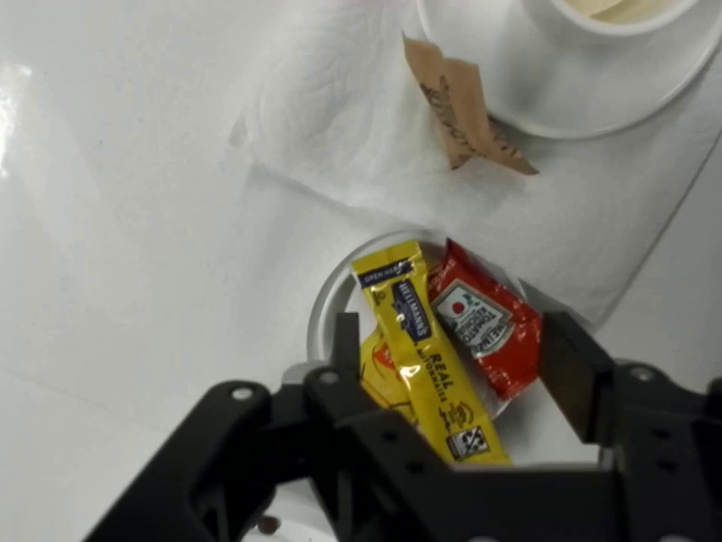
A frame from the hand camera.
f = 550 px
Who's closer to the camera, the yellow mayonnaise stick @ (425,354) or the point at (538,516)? point at (538,516)
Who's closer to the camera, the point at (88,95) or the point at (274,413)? point at (274,413)
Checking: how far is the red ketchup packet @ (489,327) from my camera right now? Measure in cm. 22.0
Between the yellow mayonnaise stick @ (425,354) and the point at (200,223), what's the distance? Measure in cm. 10.6
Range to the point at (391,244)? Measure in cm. 22.6
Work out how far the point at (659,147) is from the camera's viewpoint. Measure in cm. 22.5
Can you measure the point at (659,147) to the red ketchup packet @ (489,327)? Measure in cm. 10.0
